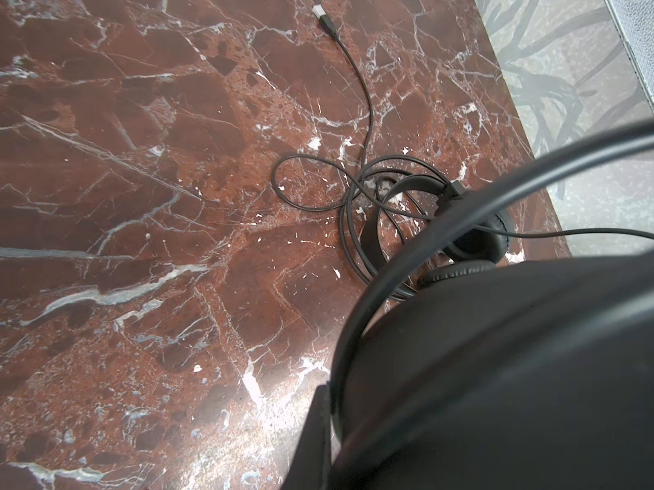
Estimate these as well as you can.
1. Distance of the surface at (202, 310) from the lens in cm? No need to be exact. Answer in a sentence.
In camera coordinates, the surface at (202, 310) has a depth of 26cm.
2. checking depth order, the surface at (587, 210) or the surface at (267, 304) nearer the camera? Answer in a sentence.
In the comparison between the surface at (587, 210) and the surface at (267, 304), the closer to the camera is the surface at (267, 304).
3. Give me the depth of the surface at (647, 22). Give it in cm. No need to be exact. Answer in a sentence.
The depth of the surface at (647, 22) is 47cm.
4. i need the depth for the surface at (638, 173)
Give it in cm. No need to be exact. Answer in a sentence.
The surface at (638, 173) sits 53cm from the camera.
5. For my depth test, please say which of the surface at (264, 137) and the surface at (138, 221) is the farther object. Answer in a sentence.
Of the surface at (264, 137) and the surface at (138, 221), the one farther from the camera is the surface at (264, 137).
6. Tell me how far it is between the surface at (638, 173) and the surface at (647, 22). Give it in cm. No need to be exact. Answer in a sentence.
The segment joining the surface at (638, 173) and the surface at (647, 22) has a length of 26cm.
